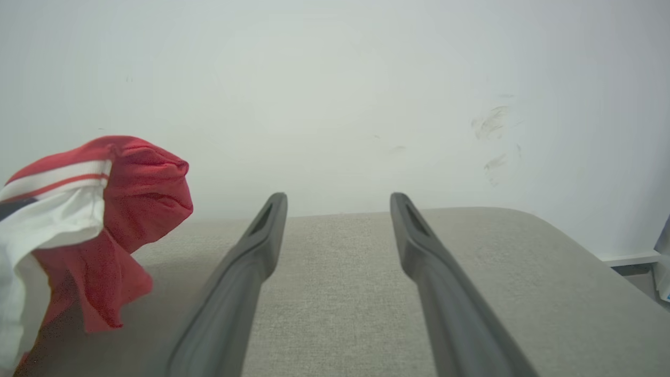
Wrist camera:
**Question:** What is the depth value of the spot at (591, 197)?
1: 59 cm
2: 99 cm
**Answer:** 1: 59 cm

**Question:** Report the depth value at the spot at (415, 361).
1: 9 cm
2: 13 cm
3: 20 cm
**Answer:** 3: 20 cm

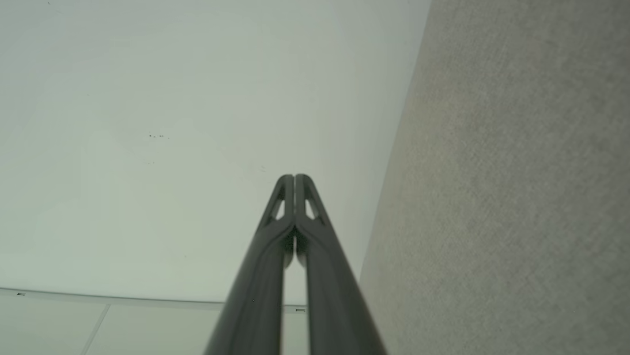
**Question:** What is the depth value of the spot at (291, 107)?
1: 32 cm
2: 17 cm
3: 60 cm
4: 112 cm
**Answer:** 3: 60 cm

**Question:** Report the depth value at the spot at (147, 119).
1: 33 cm
2: 60 cm
3: 18 cm
**Answer:** 2: 60 cm

